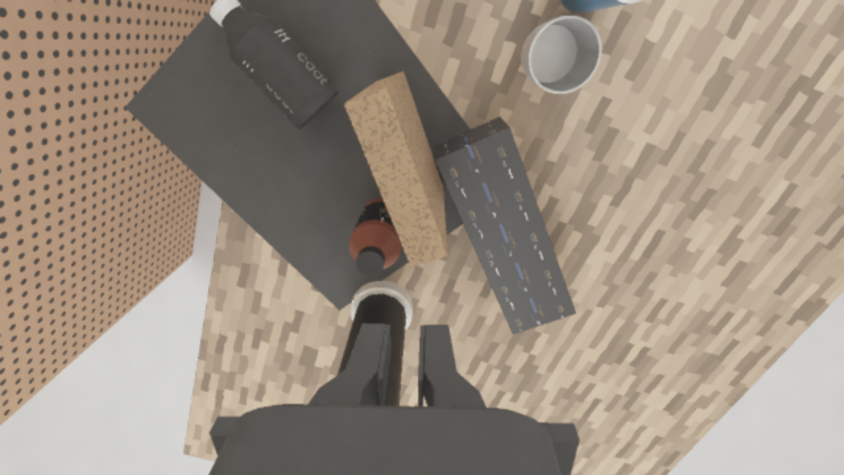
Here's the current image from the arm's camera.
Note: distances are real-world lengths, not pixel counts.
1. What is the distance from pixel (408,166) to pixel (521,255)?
22.4 cm
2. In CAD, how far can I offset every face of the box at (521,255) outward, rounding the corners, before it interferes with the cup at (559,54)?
4.8 cm
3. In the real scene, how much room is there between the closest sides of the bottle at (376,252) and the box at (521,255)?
7.2 cm
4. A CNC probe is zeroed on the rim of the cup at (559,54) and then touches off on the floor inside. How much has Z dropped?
5.8 cm
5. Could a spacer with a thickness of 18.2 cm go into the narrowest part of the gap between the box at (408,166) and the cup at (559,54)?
No
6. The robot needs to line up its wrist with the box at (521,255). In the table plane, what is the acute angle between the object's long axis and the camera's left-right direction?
66 deg
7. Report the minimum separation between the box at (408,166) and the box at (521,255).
0.6 cm
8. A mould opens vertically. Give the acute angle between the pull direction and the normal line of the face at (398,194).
0 deg
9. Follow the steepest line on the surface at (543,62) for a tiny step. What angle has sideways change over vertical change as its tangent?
90 deg
